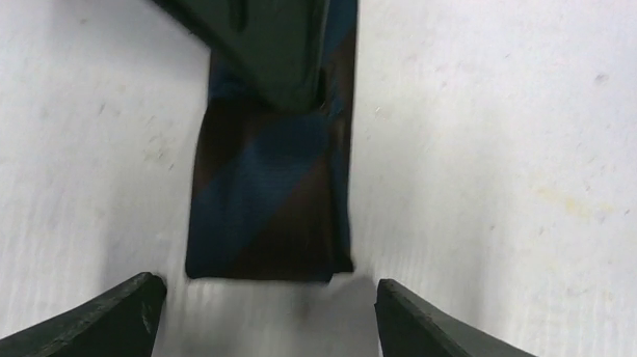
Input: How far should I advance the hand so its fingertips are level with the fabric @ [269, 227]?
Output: The gripper's remaining advance to be level with the fabric is 0.4 inches.
